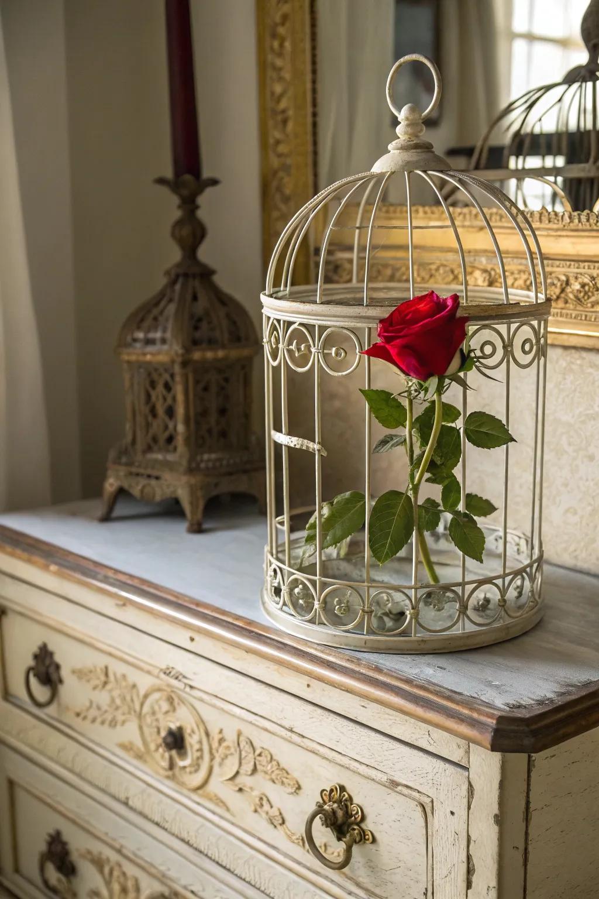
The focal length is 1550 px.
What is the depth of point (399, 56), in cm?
154.7
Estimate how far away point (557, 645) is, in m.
1.27
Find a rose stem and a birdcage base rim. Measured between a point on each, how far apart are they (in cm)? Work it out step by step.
Rose stem: at (419, 480), depth: about 123.2 cm
Birdcage base rim: at (403, 641), depth: about 124.9 cm
Gap in the image plane: about 13.0 cm
Depth gap = 124.9 - 123.2 = 1.7 cm
Distance = sqrt(gap in the image plane^2 + depth gap^2) = sqrt(13.0^2 + 1.7^2) = 13.1 cm
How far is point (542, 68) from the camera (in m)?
1.43
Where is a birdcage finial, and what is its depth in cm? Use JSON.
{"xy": [411, 127], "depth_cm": 127.1}
